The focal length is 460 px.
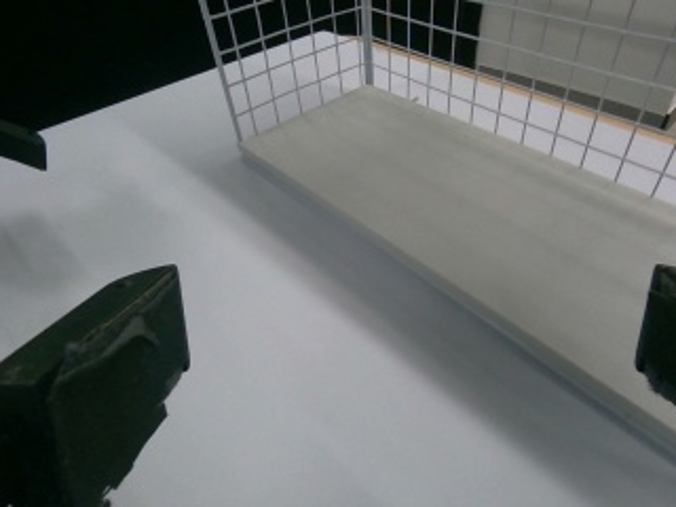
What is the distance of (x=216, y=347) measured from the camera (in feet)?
0.871

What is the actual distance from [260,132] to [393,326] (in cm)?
25.5

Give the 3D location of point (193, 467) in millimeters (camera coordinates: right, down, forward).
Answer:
(-67, 99, 217)

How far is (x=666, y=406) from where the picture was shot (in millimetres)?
192

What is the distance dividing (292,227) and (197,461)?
0.166 metres

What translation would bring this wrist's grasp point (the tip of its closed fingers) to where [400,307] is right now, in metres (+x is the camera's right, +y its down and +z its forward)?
(0.020, 0.025, 0.157)

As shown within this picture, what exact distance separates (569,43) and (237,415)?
1762mm

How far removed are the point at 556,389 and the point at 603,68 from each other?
1.654 metres

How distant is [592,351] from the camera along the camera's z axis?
0.706 feet

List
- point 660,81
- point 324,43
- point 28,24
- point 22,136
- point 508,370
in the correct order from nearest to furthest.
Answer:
1. point 508,370
2. point 22,136
3. point 324,43
4. point 28,24
5. point 660,81

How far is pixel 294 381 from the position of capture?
24.3 centimetres

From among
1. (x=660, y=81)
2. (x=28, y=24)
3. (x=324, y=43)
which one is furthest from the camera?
(x=660, y=81)

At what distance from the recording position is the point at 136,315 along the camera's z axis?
74 millimetres

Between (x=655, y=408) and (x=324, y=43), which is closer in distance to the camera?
(x=655, y=408)

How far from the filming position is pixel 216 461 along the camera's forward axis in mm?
218

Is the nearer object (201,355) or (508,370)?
(508,370)

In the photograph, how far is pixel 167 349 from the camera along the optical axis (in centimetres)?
8.2

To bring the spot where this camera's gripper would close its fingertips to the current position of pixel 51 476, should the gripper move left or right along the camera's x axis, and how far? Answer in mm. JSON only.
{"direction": "left", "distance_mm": 52}

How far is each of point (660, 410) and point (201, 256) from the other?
0.904 feet

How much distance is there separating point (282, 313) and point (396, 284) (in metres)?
0.071

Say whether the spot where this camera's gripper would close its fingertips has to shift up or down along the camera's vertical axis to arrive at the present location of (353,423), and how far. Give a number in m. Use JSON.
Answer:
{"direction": "down", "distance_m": 0.076}

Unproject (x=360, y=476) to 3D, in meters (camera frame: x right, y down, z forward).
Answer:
(0.010, 0.099, 0.204)

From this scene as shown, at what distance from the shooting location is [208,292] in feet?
0.973

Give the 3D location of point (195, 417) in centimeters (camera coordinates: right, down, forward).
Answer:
(-7.1, 8.2, 23.6)

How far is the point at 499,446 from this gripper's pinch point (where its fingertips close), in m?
0.136

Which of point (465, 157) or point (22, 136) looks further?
point (465, 157)

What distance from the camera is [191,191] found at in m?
0.378
